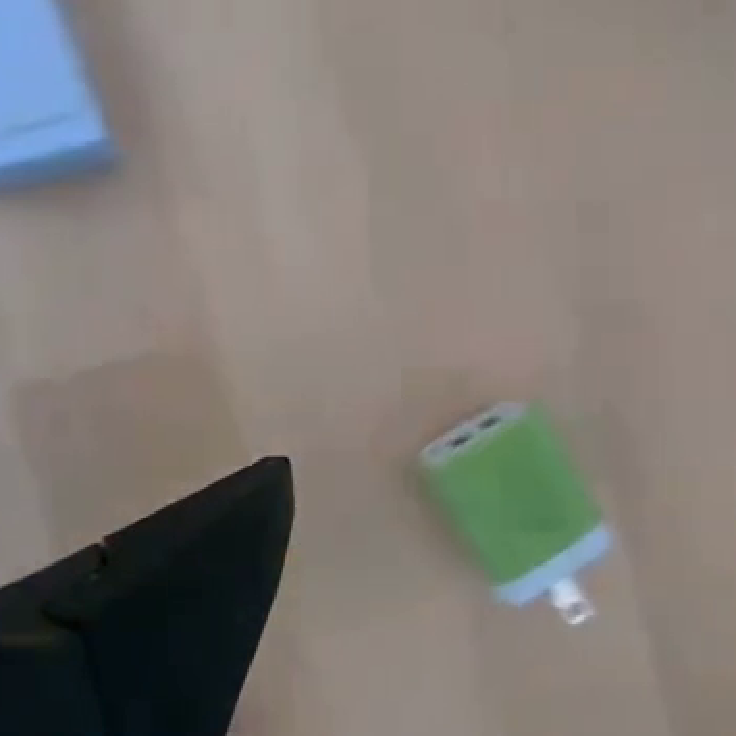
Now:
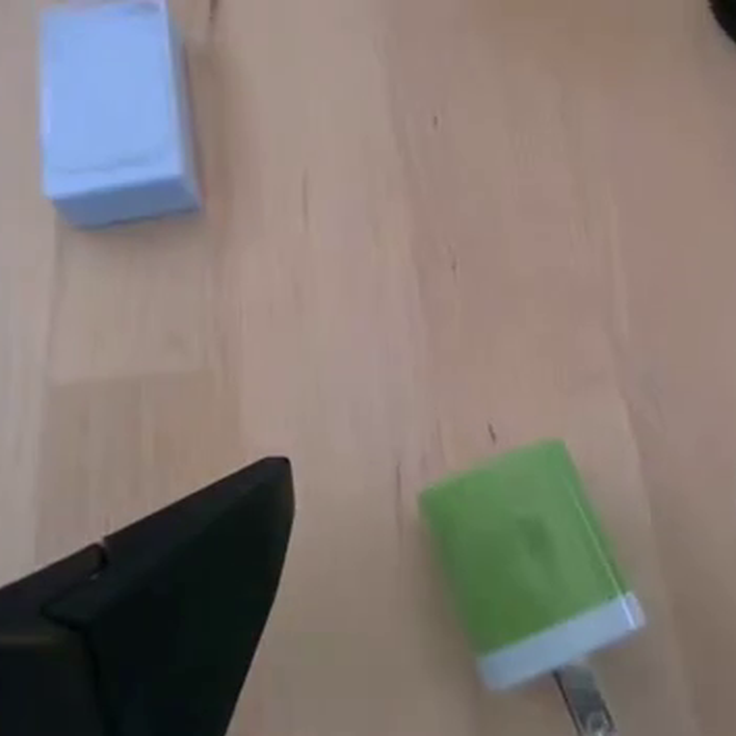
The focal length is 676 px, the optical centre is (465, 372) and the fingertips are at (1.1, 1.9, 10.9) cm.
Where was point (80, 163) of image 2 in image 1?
out of view
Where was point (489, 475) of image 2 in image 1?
[482, 457]
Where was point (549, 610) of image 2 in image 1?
[544, 549]
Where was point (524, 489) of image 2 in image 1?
[515, 463]
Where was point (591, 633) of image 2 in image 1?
[575, 559]
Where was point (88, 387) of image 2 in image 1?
[53, 375]
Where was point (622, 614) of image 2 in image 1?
[598, 540]
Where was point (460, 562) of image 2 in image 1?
[463, 524]
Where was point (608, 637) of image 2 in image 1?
[587, 558]
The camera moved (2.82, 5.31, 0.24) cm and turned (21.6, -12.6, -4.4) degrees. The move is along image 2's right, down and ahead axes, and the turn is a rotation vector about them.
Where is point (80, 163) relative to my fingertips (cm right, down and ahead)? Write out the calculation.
Same point in image 1: out of view, so can't triangulate
Estimated depth ≈ 16.6 cm
Right of the camera ≈ -9.6 cm
Down from the camera ≈ -5.2 cm
Offset = (right, down, depth) - fingertips = (-9.6, -5.2, 16.6) - (1.1, 1.9, 10.9) = (-10.7, -7.1, 5.7) cm
Is that point where the fingertips would close? no
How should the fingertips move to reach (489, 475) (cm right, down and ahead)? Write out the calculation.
Same point in image 1: (482, 457)
Lens distortion: small
Without the rotation = (482, 457) rotated by (-21.6, 12.6, 4.4) degrees = (630, 759)
Shift in y = 759 - 475 = 284 px
Pixels from centre = 759 - 372 = 387 px
Depth = (focal length * move down - pixels from centre * move ahead) / shift = (676 * 5.31 - 387 * 0.24) / 284 = (3589.56 - 92.88) / 284 = 3496.68 / 284 = 12.3 cm
Right of the camera = (x - centre x) * depth / focal length = (489 - 465) * 12.3 / 676 = 0.4 cm
Down from the camera = (y - centre y) * depth / focal length = (475 - 372) * 12.3 / 676 = 1.9 cm
Offset = (right, down, depth) - fingertips = (0.4, 1.9, 12.3) - (1.1, 1.9, 10.9) = (-0.7, 0.0, 1.4) cm
Is that point where the fingertips would close? maybe
